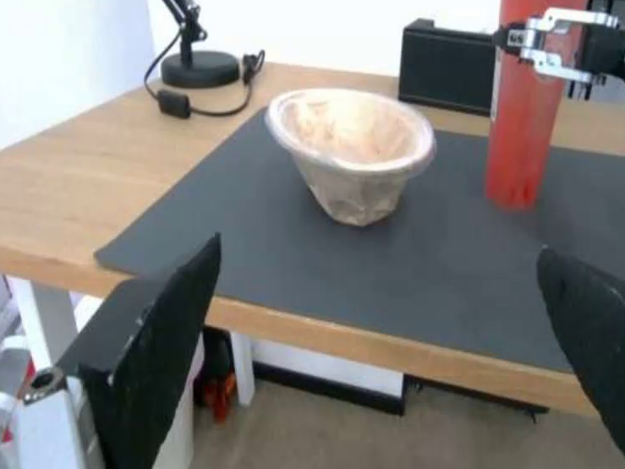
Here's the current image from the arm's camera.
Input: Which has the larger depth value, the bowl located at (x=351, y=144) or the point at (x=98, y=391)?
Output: That's the bowl located at (x=351, y=144).
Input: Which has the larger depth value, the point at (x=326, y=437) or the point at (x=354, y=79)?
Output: That's the point at (x=326, y=437).
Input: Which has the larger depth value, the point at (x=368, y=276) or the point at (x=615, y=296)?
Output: That's the point at (x=368, y=276).
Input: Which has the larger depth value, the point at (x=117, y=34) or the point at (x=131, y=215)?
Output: That's the point at (x=117, y=34).
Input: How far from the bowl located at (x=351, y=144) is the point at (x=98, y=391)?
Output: Looks like 42.5 cm.
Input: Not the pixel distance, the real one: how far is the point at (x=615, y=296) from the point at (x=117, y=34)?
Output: Straight line: 117.3 cm.
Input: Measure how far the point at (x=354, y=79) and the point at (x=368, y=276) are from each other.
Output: Best guess: 54.3 cm.
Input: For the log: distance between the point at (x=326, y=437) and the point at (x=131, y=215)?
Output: Approximately 91.0 cm.
